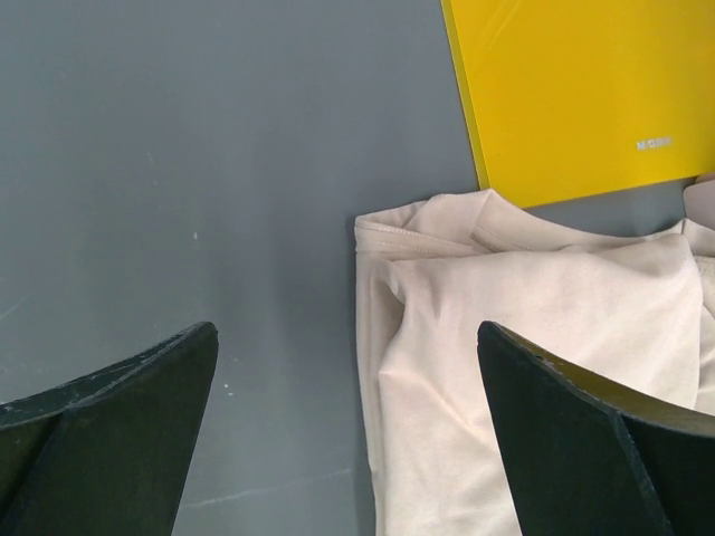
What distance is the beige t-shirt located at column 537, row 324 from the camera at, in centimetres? Roughly 22.7 cm.
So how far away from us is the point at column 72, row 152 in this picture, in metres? That's 0.229 m.
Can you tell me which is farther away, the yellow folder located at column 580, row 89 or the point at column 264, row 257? The yellow folder located at column 580, row 89, it's more distant.
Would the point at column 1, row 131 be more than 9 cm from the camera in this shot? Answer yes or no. Yes
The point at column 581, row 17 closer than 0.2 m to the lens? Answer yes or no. No
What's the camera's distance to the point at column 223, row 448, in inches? Looks like 9.4 in.
